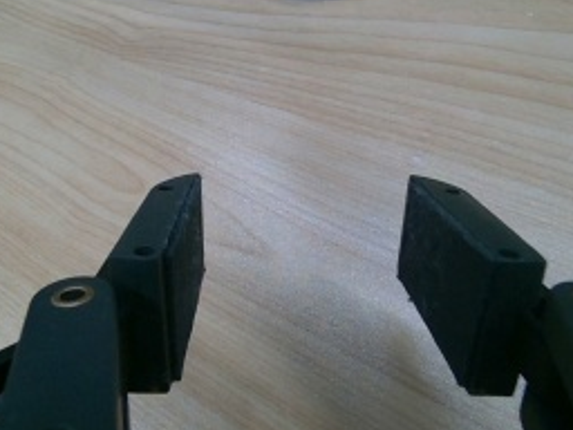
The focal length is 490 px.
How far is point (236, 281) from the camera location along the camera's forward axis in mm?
134

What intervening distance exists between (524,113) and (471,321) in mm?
99

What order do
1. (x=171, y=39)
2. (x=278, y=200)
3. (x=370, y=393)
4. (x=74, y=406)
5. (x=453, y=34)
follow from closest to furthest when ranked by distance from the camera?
(x=74, y=406), (x=370, y=393), (x=278, y=200), (x=453, y=34), (x=171, y=39)

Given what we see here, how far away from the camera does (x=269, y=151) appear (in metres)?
0.16

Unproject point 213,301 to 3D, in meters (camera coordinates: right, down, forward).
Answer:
(-0.020, 0.023, 0.132)

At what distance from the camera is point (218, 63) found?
0.18 meters

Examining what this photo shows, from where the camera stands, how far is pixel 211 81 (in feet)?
0.59

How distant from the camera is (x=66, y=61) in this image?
0.652 feet

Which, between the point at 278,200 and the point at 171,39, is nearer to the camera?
the point at 278,200

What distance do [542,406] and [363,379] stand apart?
52 millimetres

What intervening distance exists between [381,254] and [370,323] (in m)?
0.02

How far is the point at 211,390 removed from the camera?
119 mm

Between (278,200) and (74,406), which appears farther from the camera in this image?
(278,200)

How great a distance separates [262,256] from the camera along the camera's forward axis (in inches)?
5.38

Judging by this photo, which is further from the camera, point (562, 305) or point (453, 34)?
point (453, 34)

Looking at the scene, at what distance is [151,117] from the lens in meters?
0.17

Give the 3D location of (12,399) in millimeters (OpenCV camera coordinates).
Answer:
(-29, 19, 50)

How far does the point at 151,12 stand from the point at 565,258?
184 mm

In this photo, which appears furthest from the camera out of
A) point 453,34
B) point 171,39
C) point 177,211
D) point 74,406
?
point 171,39

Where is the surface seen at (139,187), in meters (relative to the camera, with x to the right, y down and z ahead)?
(-0.048, -0.009, 0.156)

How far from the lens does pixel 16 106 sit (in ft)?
0.62

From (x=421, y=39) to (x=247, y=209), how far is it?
0.09 m

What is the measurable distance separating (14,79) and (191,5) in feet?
0.27
